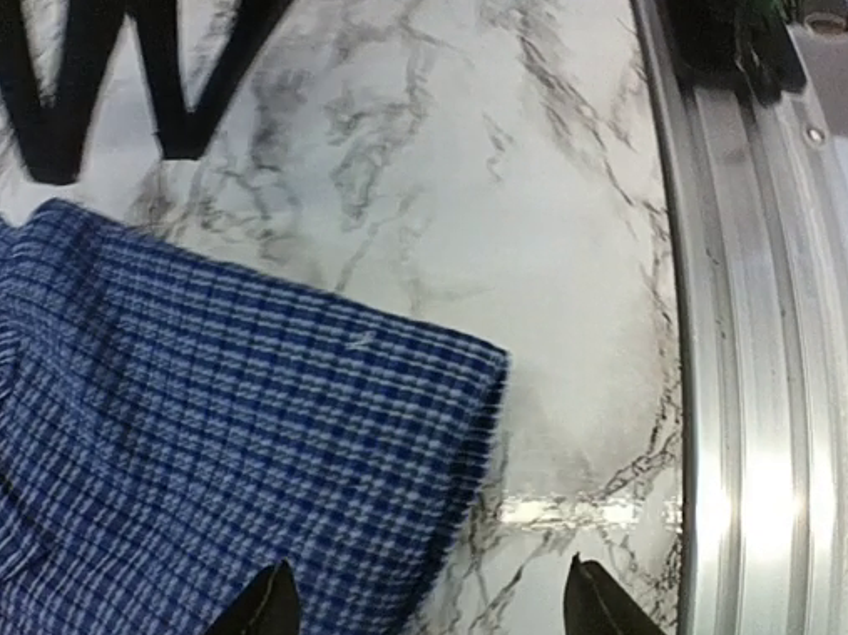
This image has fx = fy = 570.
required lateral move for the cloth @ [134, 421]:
left
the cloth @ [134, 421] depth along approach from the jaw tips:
6.1 cm
